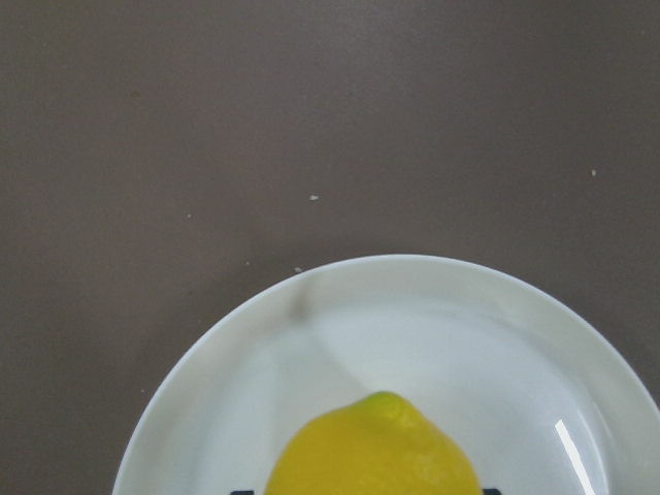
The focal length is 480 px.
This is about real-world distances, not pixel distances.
The straight-line distance between pixel (158, 440) and pixel (294, 99) is 5 inches.
Seen from the camera, pixel (272, 274) lies at a depth of 7 inches.
From where the picture was taken, pixel (294, 99) is about 7 inches away.
From where the picture was taken, pixel (158, 440) is about 6 inches away.
Pixel (90, 267) appears at a camera distance of 7 inches.
